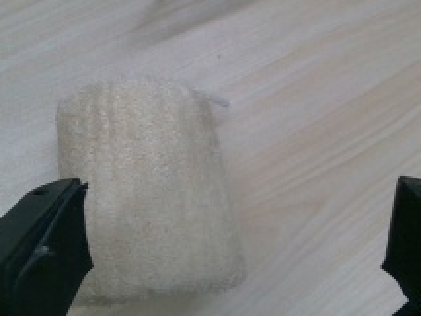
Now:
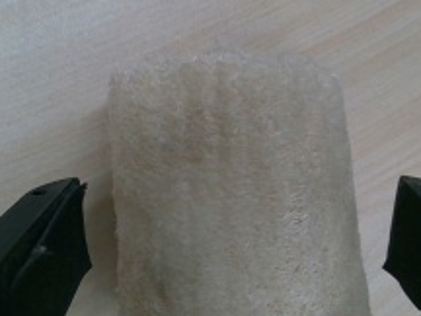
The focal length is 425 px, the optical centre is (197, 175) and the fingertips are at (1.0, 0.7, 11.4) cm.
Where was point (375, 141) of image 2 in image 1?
[283, 155]
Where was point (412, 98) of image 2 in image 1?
[310, 122]
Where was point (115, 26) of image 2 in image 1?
[74, 81]
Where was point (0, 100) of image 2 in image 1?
out of view
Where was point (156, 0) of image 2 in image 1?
[102, 63]
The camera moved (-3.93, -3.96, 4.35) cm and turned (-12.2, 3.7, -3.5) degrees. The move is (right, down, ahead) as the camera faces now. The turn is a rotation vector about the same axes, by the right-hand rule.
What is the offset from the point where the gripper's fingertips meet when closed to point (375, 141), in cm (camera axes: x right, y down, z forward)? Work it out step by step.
In image 1: (283, 155)
Lens distortion: small
Without the rotation = (283, 155) rotated by (12.2, -3.7, 3.5) degrees = (261, 67)
Parallax in x = 261 - 375 = -114 px
Pixels from centre = 261 - 197 = 64 px
Depth = (focal length · move right - pixels from centre · move ahead) / parallax = (425 · (-3.93) - 64 · 4.35) / (-114) = (-1670.25 - 278.4) / (-114) = -1948.65 / (-114) = 17.1 cm
Right of the camera = (x - centre x) · depth / focal length = (375 - 197) · 17.1 / 425 = 7.2 cm
Down from the camera = (y - centre y) · depth / focal length = (141 - 175) · 17.1 / 425 = -1.4 cm
From the fingertips = (right, down, depth) - fingertips = (7.2, -1.4, 17.1) - (1.0, 0.7, 11.4) = (6.2, -2.1, 5.7) cm
If I closed now, would that point be between the fingertips? no
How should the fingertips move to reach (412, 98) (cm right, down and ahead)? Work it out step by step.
In image 1: (310, 122)
Lens distortion: small
Without the rotation = (310, 122) rotated by (12.2, -3.7, 3.5) degrees = (292, 34)
Parallax in x = 292 - 412 = -120 px
Pixels from centre = 292 - 197 = 95 px
Depth = (focal length · move right - pixels from centre · move ahead) / parallax = (425 · (-3.93) - 95 · 4.35) / (-120) = (-1670.25 - 413.25) / (-120) = -2083.5 / (-120) = 17.4 cm
Right of the camera = (x - centre x) · depth / focal length = (412 - 197) · 17.4 / 425 = 8.8 cm
Down from the camera = (y - centre y) · depth / focal length = (98 - 175) · 17.4 / 425 = -3.2 cm
From the fingertips = (right, down, depth) - fingertips = (8.8, -3.2, 17.4) - (1.0, 0.7, 11.4) = (7.8, -3.9, 6.0) cm
If I closed now, would that point be between the fingertips? no
